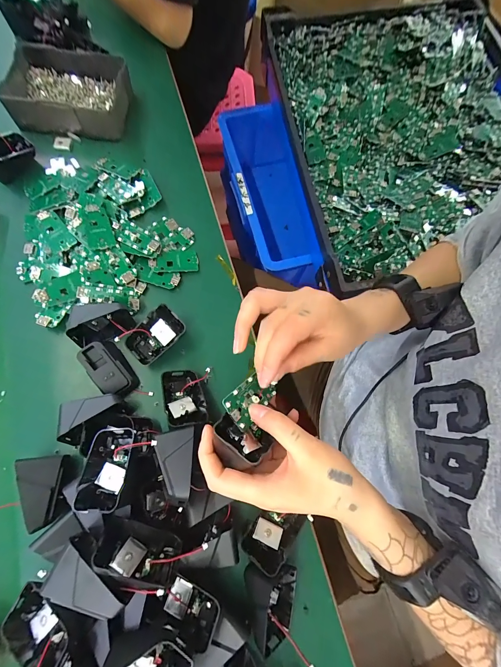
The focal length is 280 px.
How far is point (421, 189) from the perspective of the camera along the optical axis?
1.730ft

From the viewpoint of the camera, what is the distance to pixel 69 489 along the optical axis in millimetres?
258

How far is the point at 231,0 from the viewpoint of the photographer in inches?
26.56

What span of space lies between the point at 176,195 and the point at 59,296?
0.21 metres

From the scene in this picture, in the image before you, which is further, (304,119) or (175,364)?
(304,119)

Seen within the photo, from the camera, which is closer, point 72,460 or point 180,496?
point 180,496

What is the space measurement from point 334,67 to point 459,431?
699 mm

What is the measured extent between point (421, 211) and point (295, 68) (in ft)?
1.27

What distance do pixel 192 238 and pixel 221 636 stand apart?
17.05 inches

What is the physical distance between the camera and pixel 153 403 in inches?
12.78

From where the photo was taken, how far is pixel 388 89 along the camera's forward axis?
600 millimetres

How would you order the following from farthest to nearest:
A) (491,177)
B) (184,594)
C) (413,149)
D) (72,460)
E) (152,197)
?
(413,149), (491,177), (152,197), (72,460), (184,594)

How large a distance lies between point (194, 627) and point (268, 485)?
0.512ft

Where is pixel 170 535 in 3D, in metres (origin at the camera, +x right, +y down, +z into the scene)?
(-0.076, 0.189, 0.248)

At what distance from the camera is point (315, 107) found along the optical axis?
575mm

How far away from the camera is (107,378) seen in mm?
304

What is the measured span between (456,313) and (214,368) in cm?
24.6

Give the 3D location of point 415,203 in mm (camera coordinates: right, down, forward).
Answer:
(276, -215, 511)

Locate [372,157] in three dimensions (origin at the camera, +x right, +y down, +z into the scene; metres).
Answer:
(0.227, -0.329, 0.573)

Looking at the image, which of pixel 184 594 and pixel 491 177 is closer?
pixel 184 594

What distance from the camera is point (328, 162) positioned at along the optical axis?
1.828 ft

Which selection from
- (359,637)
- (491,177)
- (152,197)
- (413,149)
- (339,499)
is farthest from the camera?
(359,637)

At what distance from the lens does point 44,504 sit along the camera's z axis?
0.25 meters
